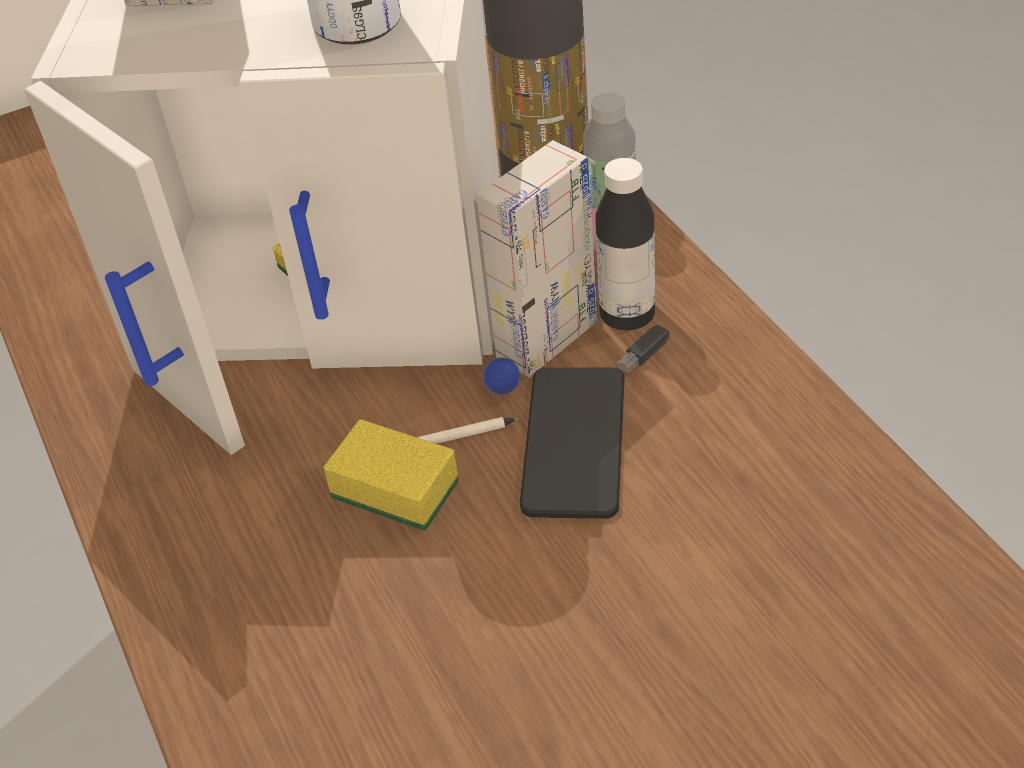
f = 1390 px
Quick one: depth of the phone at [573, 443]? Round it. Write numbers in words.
One hundred ten centimetres.

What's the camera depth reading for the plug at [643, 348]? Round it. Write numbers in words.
One hundred seventeen centimetres.

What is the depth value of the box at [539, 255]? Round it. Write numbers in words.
One hundred ten centimetres.

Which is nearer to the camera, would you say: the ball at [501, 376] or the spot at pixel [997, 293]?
The ball at [501, 376].

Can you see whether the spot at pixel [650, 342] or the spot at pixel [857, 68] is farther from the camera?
The spot at pixel [857, 68].

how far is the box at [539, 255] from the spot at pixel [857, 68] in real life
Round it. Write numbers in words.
Two hundred ten centimetres.

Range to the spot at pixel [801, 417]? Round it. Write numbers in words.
One hundred eleven centimetres.

